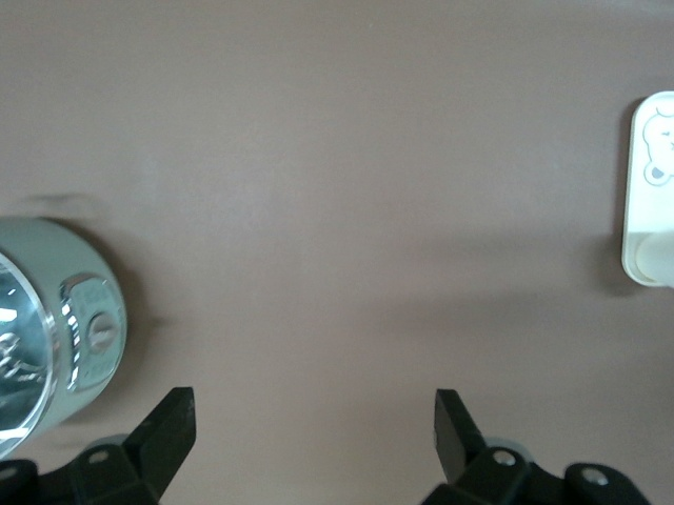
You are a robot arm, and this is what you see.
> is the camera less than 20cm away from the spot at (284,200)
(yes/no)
No.
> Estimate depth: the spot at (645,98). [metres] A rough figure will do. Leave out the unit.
0.47
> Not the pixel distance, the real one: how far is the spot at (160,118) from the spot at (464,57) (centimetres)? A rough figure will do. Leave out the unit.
36
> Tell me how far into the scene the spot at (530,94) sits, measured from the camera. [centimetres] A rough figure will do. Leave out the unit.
47
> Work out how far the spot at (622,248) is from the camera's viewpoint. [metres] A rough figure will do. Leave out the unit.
0.48
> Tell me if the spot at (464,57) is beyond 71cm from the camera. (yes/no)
No.
